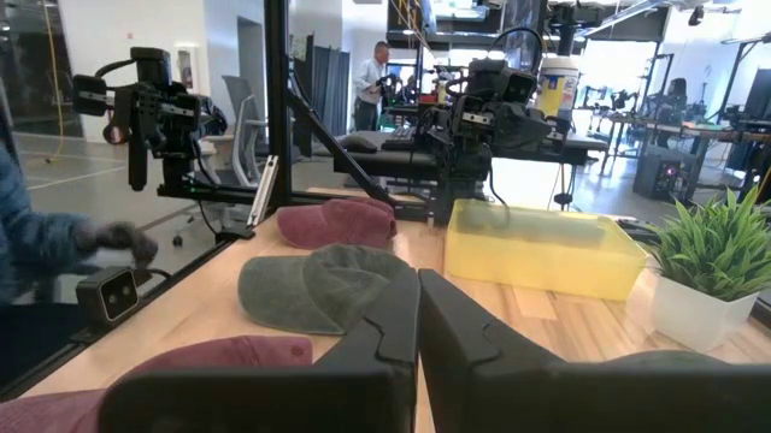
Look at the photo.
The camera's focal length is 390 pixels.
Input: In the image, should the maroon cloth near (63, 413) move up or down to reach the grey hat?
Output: up
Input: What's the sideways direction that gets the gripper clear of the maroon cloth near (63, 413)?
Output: right
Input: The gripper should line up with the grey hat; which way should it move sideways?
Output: left
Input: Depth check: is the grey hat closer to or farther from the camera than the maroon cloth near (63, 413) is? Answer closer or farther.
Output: farther
